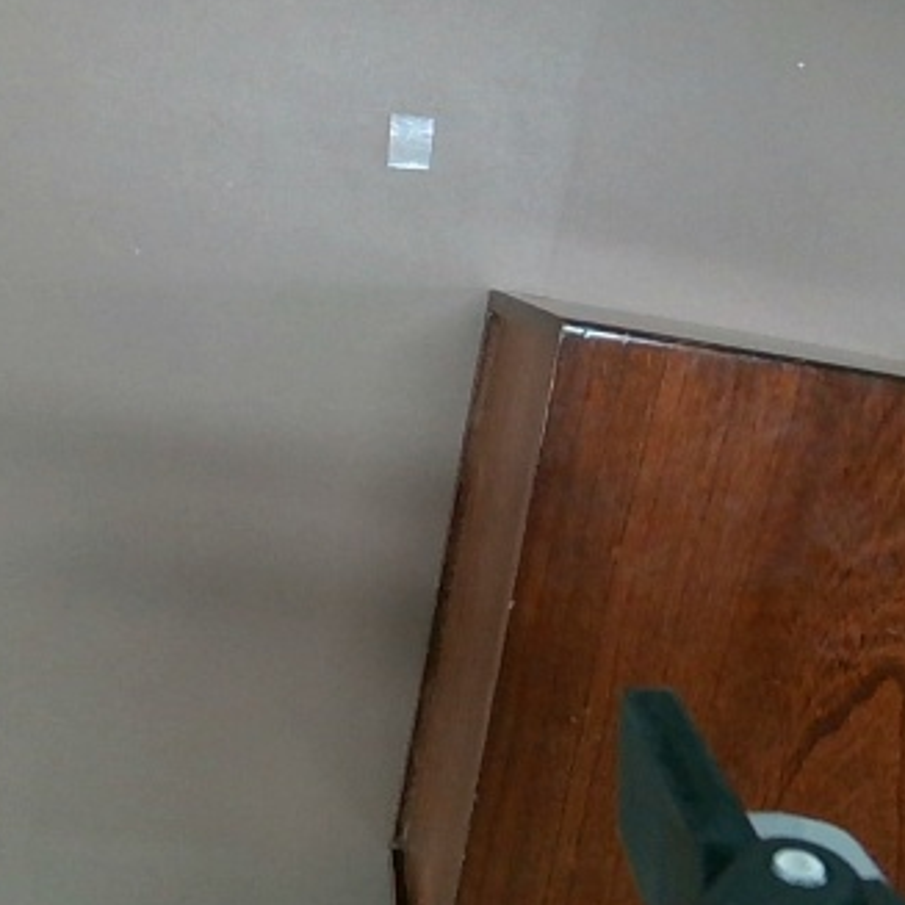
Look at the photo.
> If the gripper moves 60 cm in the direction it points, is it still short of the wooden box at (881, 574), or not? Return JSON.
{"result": false}
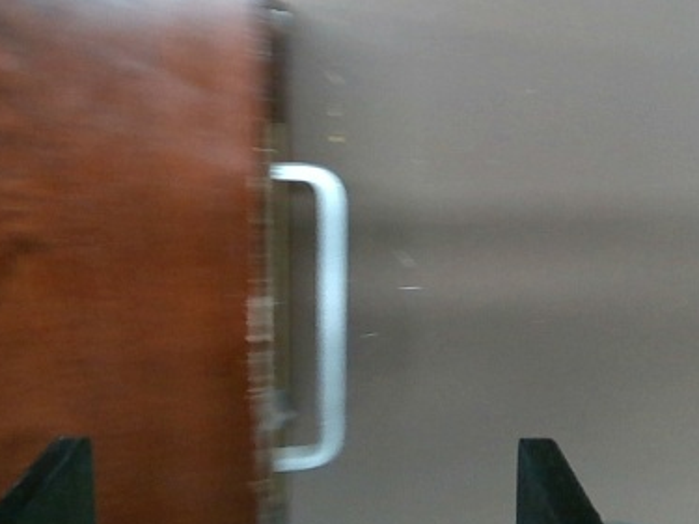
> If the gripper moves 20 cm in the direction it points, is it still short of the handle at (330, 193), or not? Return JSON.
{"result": true}
